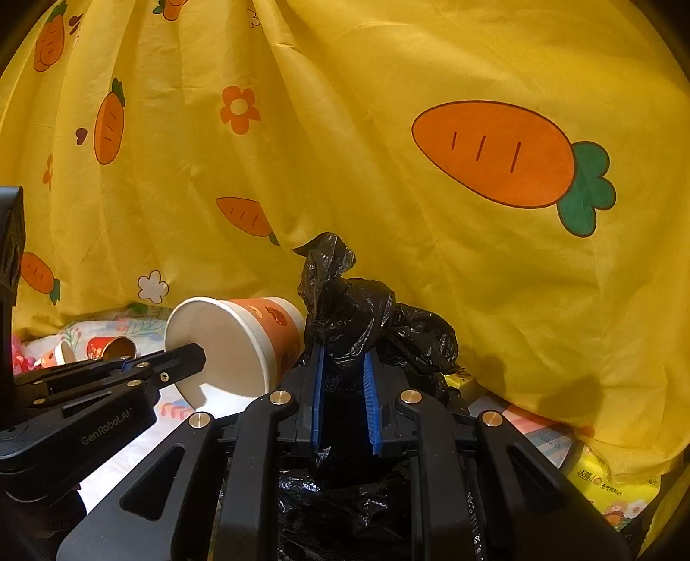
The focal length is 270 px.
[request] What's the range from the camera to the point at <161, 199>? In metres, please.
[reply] 0.404 m
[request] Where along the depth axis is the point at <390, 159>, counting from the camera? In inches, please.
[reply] 10.3 in
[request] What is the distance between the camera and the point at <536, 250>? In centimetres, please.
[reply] 16.2 cm
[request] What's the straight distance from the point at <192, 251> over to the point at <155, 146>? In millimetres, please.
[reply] 233 mm
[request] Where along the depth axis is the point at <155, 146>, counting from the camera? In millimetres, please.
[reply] 376 mm
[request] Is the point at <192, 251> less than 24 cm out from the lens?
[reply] Nope
